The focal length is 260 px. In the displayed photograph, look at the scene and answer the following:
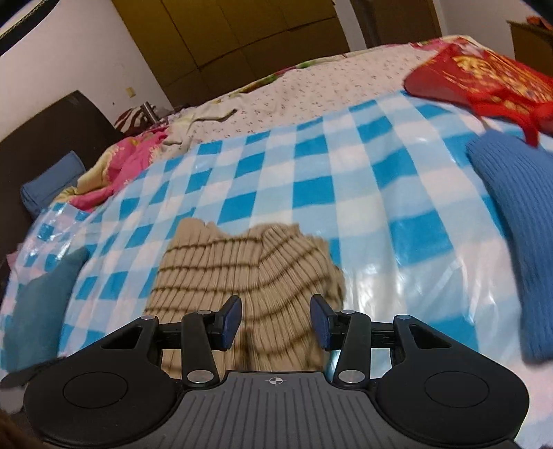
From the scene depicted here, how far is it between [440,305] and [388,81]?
56.7cm

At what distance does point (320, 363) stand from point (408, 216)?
0.539 feet

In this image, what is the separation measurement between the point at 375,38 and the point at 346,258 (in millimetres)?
2726

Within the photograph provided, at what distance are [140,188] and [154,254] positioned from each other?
0.883 ft

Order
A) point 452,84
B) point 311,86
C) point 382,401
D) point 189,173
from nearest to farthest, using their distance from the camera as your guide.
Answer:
1. point 382,401
2. point 452,84
3. point 189,173
4. point 311,86

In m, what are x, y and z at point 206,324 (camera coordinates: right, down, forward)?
(-0.029, 0.035, 0.097)

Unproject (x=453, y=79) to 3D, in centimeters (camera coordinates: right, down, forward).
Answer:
(32.5, -29.3, 32.2)

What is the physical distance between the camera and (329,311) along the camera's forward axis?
10.7 centimetres

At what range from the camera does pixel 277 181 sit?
14.37 inches

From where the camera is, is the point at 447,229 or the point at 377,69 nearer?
the point at 447,229

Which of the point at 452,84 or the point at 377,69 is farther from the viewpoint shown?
the point at 377,69

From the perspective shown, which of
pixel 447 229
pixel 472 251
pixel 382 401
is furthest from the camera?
pixel 447 229

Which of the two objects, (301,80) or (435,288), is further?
(301,80)

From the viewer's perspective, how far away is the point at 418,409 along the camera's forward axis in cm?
3.9

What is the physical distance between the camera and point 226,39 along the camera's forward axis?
1.614 meters

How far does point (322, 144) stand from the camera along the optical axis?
38.8 cm

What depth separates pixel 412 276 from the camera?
19.4cm

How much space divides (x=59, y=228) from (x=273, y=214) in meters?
0.753

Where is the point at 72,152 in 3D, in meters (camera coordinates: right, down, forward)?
(-0.984, -0.411, 0.892)

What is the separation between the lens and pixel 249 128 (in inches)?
21.76

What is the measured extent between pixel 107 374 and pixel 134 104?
2.208 meters

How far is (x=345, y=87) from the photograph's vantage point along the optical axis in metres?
0.553

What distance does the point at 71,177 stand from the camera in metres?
0.854
